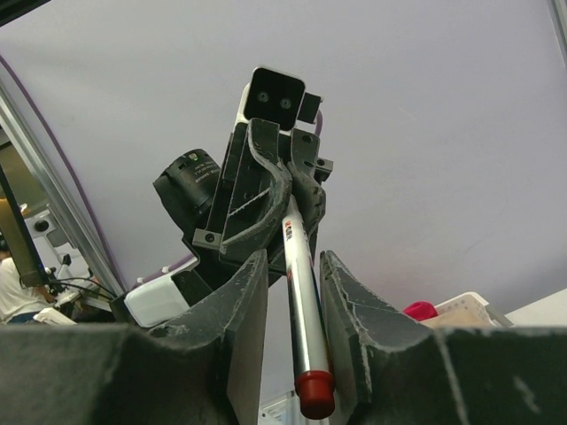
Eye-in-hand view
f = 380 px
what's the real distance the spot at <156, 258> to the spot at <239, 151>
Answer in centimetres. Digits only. 60.9
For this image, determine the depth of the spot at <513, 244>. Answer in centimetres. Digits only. 80.0
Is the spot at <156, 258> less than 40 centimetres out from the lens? No
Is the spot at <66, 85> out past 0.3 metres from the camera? Yes
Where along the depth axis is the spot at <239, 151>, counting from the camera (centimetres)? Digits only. 26.6
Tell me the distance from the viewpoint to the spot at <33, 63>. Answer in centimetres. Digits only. 72.5
